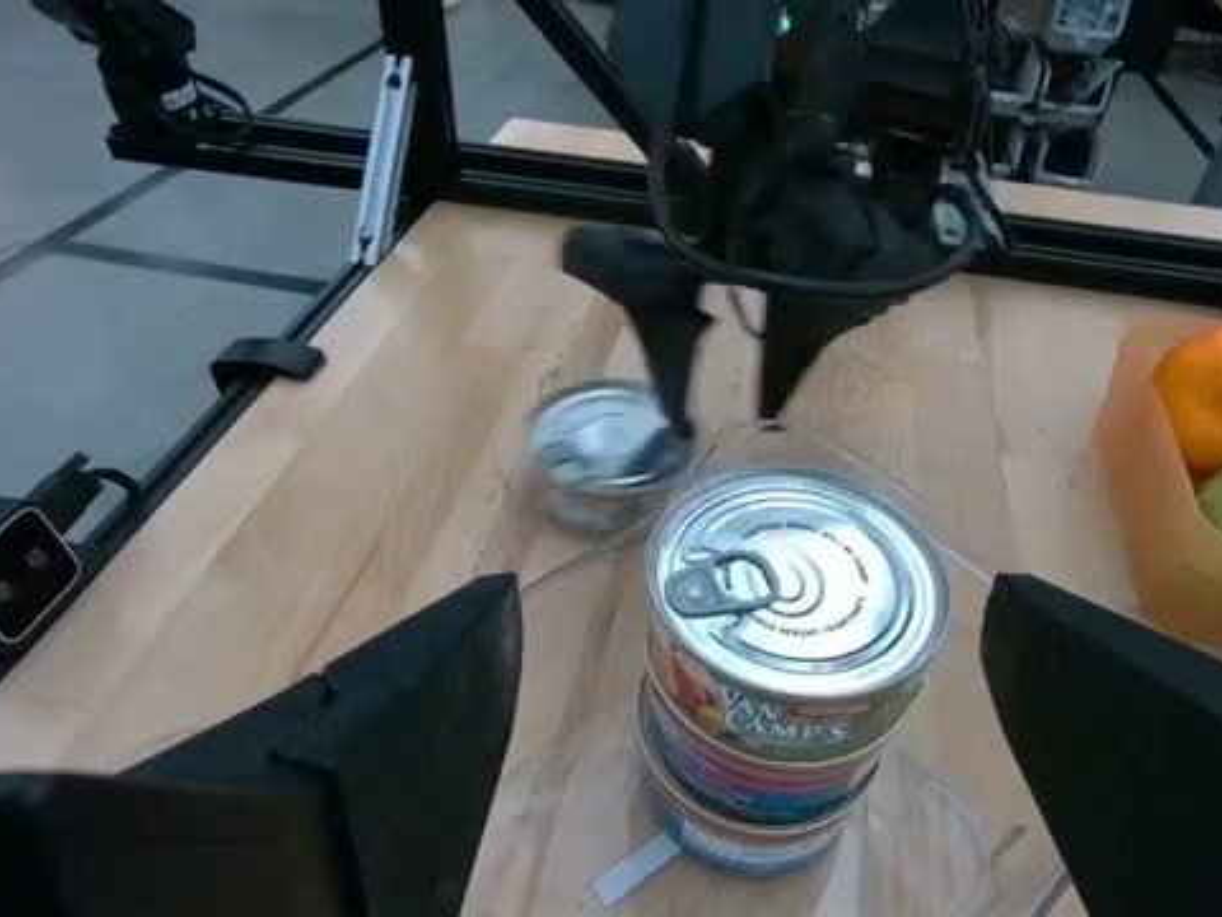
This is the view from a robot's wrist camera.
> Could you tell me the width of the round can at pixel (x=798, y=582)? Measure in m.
0.075 meters
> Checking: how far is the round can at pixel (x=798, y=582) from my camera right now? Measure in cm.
21.8 centimeters
